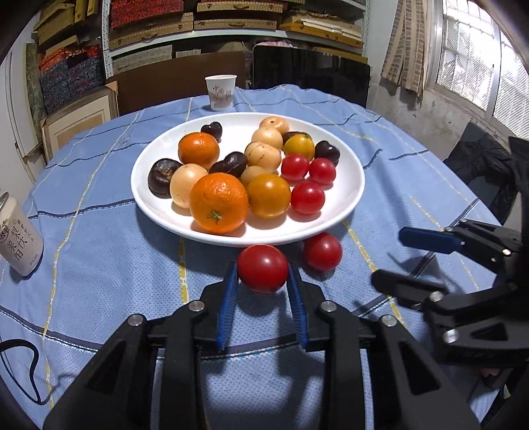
Operator: With respect to the picture, does the red tomato @ (263, 268) head down or up to reach the paper cup @ (221, 93)?
Robot: up
Operator: The white plate @ (350, 205) is where the paper cup @ (221, 93) has to end up. Which way does it move, left or right?
Robot: right
Operator: In the robot's view, is the red tomato @ (263, 268) wider than 1 centimeter? (yes/no)
Robot: yes
